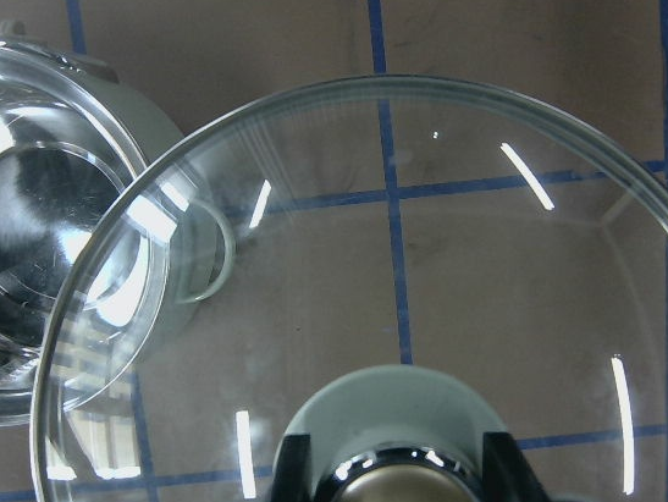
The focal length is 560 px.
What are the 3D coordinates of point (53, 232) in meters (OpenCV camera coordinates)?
(-0.217, -0.014, 0.447)

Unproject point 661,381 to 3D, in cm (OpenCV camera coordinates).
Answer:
(28.2, 11.3, 47.4)

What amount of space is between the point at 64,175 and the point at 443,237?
11.90 inches

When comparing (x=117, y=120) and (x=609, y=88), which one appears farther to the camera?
(x=609, y=88)

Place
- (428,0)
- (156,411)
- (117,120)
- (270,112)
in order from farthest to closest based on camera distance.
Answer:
(428,0) → (156,411) → (117,120) → (270,112)

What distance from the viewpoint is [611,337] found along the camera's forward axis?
0.474 metres

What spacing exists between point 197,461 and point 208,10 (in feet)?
1.187

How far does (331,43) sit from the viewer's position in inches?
18.00

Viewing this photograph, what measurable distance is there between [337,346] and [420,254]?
106 mm

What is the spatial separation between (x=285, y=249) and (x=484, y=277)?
0.169 metres

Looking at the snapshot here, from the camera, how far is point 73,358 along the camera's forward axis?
0.219 meters

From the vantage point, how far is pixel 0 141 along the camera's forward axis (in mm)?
429

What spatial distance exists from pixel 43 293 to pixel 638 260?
1.579ft

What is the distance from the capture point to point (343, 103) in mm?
209

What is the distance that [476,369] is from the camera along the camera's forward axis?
1.576ft

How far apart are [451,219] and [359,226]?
0.251 ft

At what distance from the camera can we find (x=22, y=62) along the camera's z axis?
338mm

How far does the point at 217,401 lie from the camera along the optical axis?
1.478 feet

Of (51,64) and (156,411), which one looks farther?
(156,411)

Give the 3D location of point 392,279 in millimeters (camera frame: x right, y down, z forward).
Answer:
(50, 24, 477)

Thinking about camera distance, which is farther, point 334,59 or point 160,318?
point 334,59

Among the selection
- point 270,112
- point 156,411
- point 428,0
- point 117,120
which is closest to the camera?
point 270,112

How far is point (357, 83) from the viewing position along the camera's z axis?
0.665 feet
